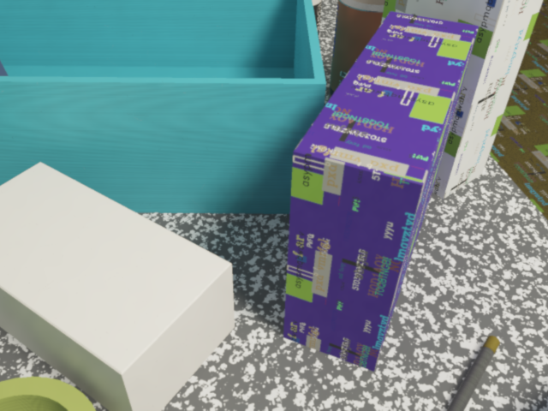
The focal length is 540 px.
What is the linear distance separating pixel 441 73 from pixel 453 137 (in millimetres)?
124

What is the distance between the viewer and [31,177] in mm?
373

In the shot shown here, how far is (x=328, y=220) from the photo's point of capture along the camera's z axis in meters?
0.272

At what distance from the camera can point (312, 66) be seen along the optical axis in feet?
1.267

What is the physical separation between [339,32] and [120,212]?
27.8 centimetres

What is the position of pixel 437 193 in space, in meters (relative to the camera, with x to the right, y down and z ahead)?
(0.140, -0.011, 0.465)

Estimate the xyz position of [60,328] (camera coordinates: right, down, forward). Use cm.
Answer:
(-11.2, 6.5, 27.9)

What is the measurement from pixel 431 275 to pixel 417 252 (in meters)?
0.024

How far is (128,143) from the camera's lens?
0.396 meters

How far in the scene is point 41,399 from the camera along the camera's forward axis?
29.6 centimetres

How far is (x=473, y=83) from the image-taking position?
1.287ft

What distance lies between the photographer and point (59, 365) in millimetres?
320

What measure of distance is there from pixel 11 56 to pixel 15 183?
323 mm

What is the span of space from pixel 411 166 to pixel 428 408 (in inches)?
6.26

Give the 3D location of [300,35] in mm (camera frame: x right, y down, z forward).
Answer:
(26, -167, 528)

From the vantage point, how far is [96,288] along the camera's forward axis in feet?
0.984

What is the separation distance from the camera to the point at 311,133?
26.4cm

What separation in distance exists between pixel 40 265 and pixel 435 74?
0.838ft
